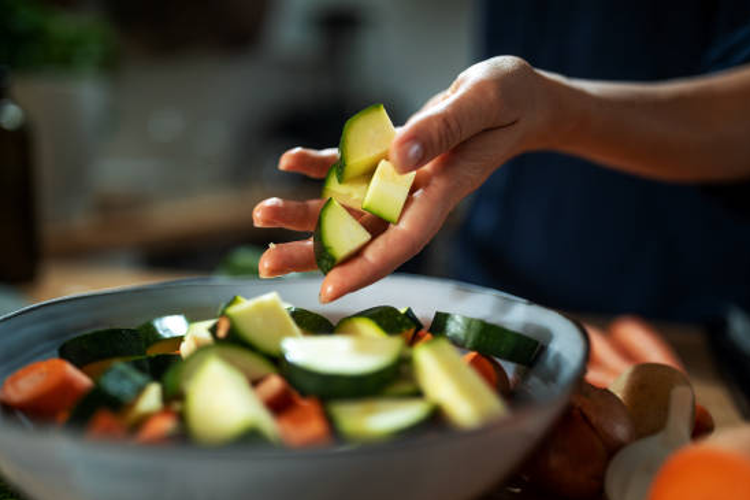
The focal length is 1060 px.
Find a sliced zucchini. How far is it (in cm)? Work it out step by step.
Location: (341, 365)
Opposite edges: (282, 367), (400, 360)
Size in pixels = sqrt((400 - 282)^2 + (367 - 360)^2) = 118 px
True size ≈ 4.7 cm
Depth = focal length * true size / size in pixels = 1060 * 4.7 / 118 = 42.2 cm
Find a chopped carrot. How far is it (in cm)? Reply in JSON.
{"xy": [44, 388], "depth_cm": 43.0}
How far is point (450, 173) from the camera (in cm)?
51.5
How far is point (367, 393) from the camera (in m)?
0.414
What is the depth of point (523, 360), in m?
0.477
